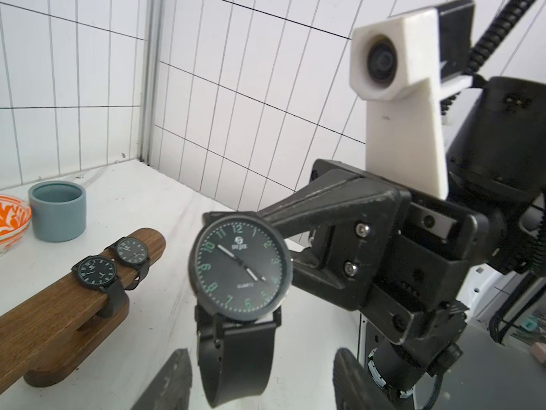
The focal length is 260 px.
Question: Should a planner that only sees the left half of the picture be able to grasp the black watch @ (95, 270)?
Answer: yes

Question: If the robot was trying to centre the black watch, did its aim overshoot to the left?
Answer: no

